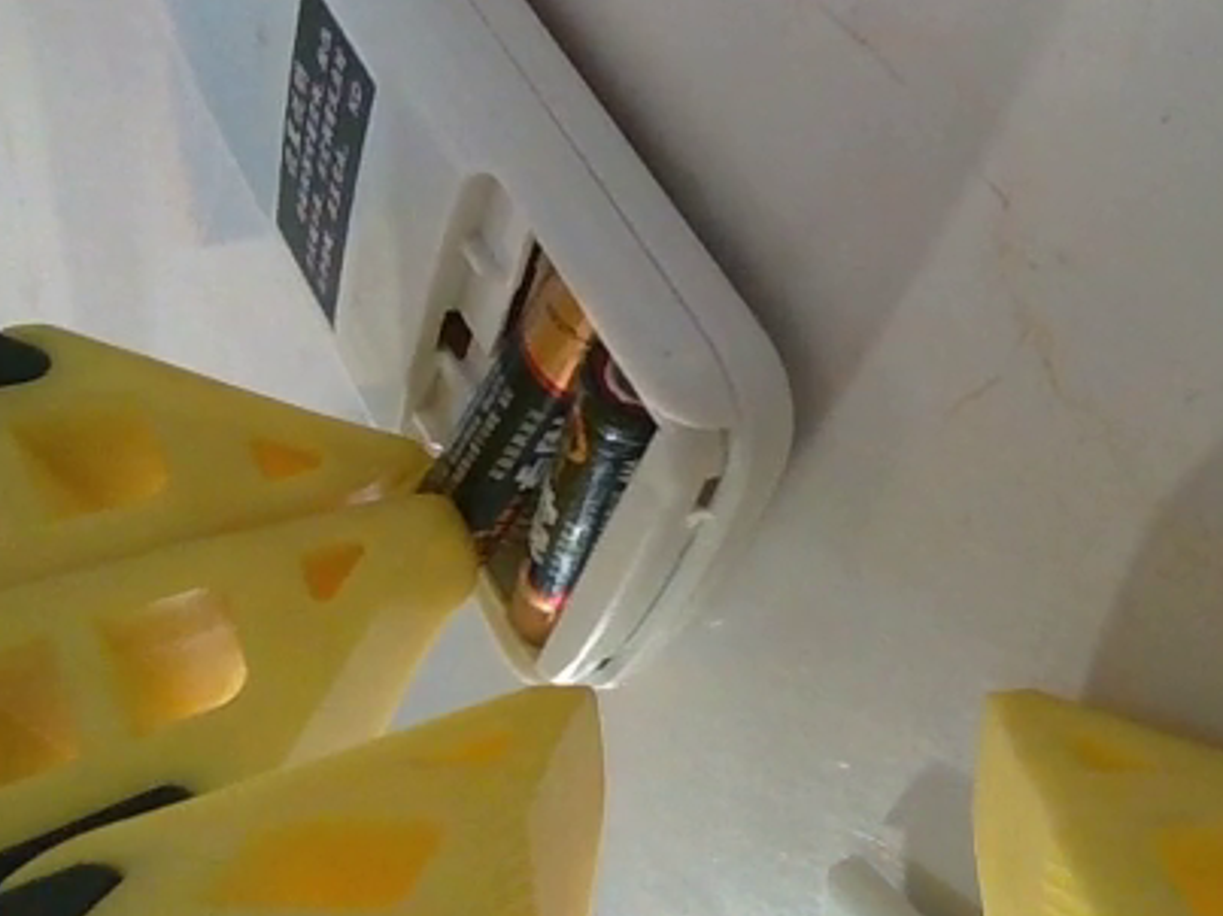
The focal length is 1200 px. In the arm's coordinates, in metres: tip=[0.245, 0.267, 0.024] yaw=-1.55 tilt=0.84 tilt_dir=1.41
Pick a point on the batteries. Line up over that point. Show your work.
Batteries: at (553, 453)
Spot straight below the gripper: (902, 678)
Error right in the image ≈ -0.028 m
Error up in the image ≈ 0.017 m
Image right, in the arm's axes = (cos(yaw), sin(yaw)) = (cos(-1.55), sin(-1.55)) = (0.021, -1.000)
Image up, in the arm's axes = (-sin(yaw), cos(yaw)) = (1.000, 0.021)
Move = error right × image right + error up × image up = -0.028 × (0.021, -1.000) + 0.017 × (1.000, 0.021) = (0.016, 0.028) m
New position = tip + move = (0.245, 0.267) + (0.016, 0.028) = (0.261, 0.295) m
Length of the move = √(0.016² + 0.028²) = 0.032 m
Lined up to begin with (within 0.02 m)? 0.032 ≥ 0.02, so no
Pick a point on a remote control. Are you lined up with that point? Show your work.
Remote control: at (417, 77)
Spot straight below the gripper: (902, 678)
Error right in the image ≈ -0.043 m
Error up in the image ≈ 0.048 m
Image right, in the arm's axes = (cos(yaw), sin(yaw)) = (cos(-1.55), sin(-1.55)) = (0.021, -1.000)
Image up, in the arm's axes = (-sin(yaw), cos(yaw)) = (1.000, 0.021)
Move = error right × image right + error up × image up = -0.043 × (0.021, -1.000) + 0.048 × (1.000, 0.021) = (0.047, 0.044) m
New position = tip + move = (0.245, 0.267) + (0.047, 0.044) = (0.292, 0.311) m
Length of the move = √(0.047² + 0.044²) = 0.064 m
Lined up (within 0.02 m)? 0.064 ≥ 0.02, so no
